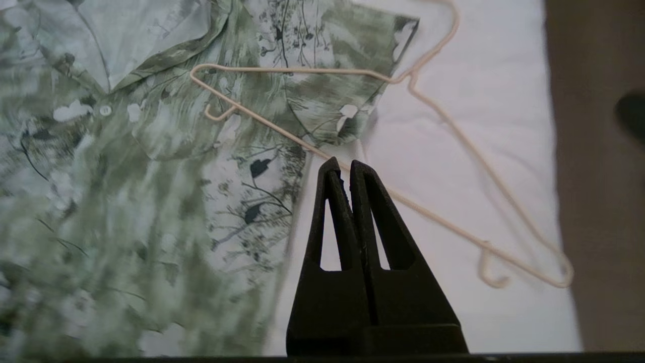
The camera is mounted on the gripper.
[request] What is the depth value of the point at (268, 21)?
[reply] 355 mm
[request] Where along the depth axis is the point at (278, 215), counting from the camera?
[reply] 301 mm
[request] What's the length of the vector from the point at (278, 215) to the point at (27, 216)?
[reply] 284 mm
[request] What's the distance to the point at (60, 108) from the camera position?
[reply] 386 mm
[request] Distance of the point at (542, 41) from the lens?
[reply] 326 mm
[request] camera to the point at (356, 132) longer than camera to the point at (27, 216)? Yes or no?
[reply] no
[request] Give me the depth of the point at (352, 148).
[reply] 314 mm
